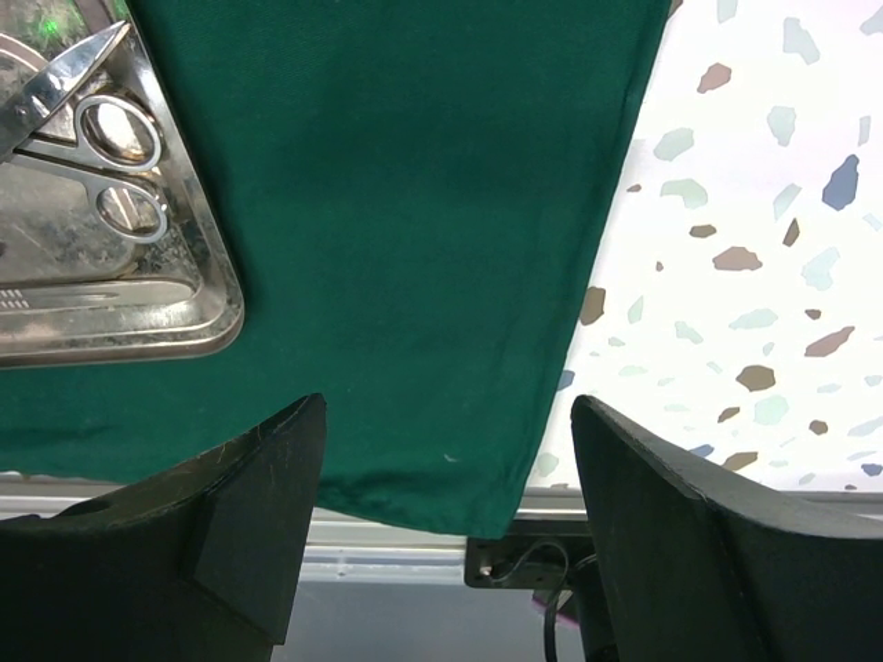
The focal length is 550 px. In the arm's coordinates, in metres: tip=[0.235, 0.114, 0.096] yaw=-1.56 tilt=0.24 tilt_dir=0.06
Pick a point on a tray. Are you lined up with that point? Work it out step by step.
Tray: at (209, 324)
Where the gripper would land: (452, 257)
Offset right in the picture ≈ -0.106 m
Offset up in the picture ≈ -0.032 m
Picture right, in the arm's axes = (cos(yaw), sin(yaw)) = (cos(-1.56), sin(-1.56)) = (0.011, -1.000)
Picture up, in the arm's axes = (-sin(yaw), cos(yaw)) = (1.000, 0.011)
Move = offset right × picture right + offset up × picture up = -0.106 × (0.011, -1.000) + (-0.032) × (1.000, 0.011) = (-0.033, 0.106) m
Target = tip + move = (0.235, 0.114) + (-0.033, 0.106) = (0.202, 0.220) m
Length of the move = √((-0.033)² + 0.106²) = 0.111 m
Lined up (within 0.02 m)? 0.111 ≥ 0.02, so no
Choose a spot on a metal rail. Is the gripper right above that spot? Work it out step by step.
Metal rail: at (415, 566)
Where the gripper would land: (452, 257)
Offset right in the picture ≈ -0.026 m
Offset up in the picture ≈ -0.242 m
Picture right, in the arm's axes = (cos(yaw), sin(yaw)) = (cos(-1.56), sin(-1.56)) = (0.011, -1.000)
Picture up, in the arm's axes = (-sin(yaw), cos(yaw)) = (1.000, 0.011)
Move = offset right × picture right + offset up × picture up = -0.026 × (0.011, -1.000) + (-0.242) × (1.000, 0.011) = (-0.242, 0.023) m
Target = tip + move = (0.235, 0.114) + (-0.242, 0.023) = (-0.007, 0.137) m
Length of the move = √((-0.242)² + 0.023²) = 0.243 m
Lined up (within 0.02 m)? 0.243 ≥ 0.02, so no
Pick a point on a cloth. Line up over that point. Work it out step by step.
Cloth: at (415, 207)
Where the gripper would land: (452, 257)
Offset right in the picture ≈ -0.014 m
Offset up in the picture ≈ 0.021 m
Picture right, in the arm's axes = (cos(yaw), sin(yaw)) = (cos(-1.56), sin(-1.56)) = (0.011, -1.000)
Picture up, in the arm's axes = (-sin(yaw), cos(yaw)) = (1.000, 0.011)
Move = offset right × picture right + offset up × picture up = -0.014 × (0.011, -1.000) + 0.021 × (1.000, 0.011) = (0.021, 0.014) m
Target = tip + move = (0.235, 0.114) + (0.021, 0.014) = (0.256, 0.128) m
Length of the move = √(0.021² + 0.014²) = 0.025 m
Lined up to begin with (within 0.02 m)? 0.025 ≥ 0.02, so no
